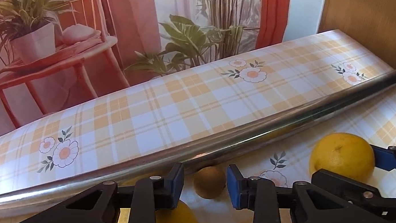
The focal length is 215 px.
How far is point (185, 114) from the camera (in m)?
0.253
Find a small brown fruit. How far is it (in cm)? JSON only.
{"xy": [209, 183], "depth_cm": 17.3}
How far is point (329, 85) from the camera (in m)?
0.279
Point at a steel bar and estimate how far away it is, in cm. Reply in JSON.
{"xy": [236, 144], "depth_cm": 19.1}
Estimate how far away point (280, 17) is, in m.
0.563
